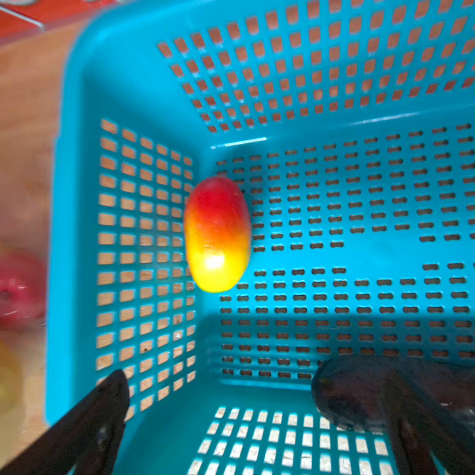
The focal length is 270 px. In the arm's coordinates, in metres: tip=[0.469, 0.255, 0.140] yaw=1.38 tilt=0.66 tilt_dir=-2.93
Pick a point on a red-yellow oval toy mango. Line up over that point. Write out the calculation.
Red-yellow oval toy mango: at (217, 234)
Going straight down, the gripper lands at: (297, 319)
Error right in the image ≈ -0.046 m
Error up in the image ≈ 0.057 m
Image right, in the arm's axes = (cos(yaw), sin(yaw)) = (cos(1.38), sin(1.38)) = (0.190, 0.982)
Image up, in the arm's axes = (-sin(yaw), cos(yaw)) = (-0.982, 0.190)
Move = error right · image right + error up · image up = -0.046 · (0.190, 0.982) + 0.057 · (-0.982, 0.190) = (-0.065, -0.034) m
Goal = tip + move = (0.469, 0.255) + (-0.065, -0.034) = (0.404, 0.221) m
Length of the move = √((-0.065)² + (-0.034)²) = 0.073 m
Lined up already (within 0.02 m)? 0.073 ≥ 0.02, so no
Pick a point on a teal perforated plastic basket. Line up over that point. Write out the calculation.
Teal perforated plastic basket: at (296, 74)
Going straight down, the gripper lands at: (297, 319)
Error right in the image ≈ 0.010 m
Error up in the image ≈ 0.152 m
Image right, in the arm's axes = (cos(yaw), sin(yaw)) = (cos(1.38), sin(1.38)) = (0.190, 0.982)
Image up, in the arm's axes = (-sin(yaw), cos(yaw)) = (-0.982, 0.190)
Move = error right · image right + error up · image up = 0.010 · (0.190, 0.982) + 0.152 · (-0.982, 0.190) = (-0.147, 0.039) m
Goal = tip + move = (0.469, 0.255) + (-0.147, 0.039) = (0.322, 0.294) m
Length of the move = √((-0.147)² + 0.039²) = 0.152 m
Lined up already (within 0.02 m)? 0.152 ≥ 0.02, so no
